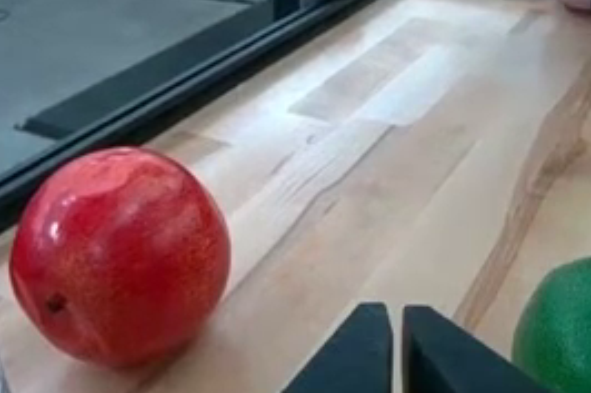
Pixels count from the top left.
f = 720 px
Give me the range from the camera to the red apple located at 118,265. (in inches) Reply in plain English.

The range from the camera to the red apple located at 118,265 is 9.8 in.

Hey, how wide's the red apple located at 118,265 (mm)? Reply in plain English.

Width-wise, the red apple located at 118,265 comes in at 79 mm.

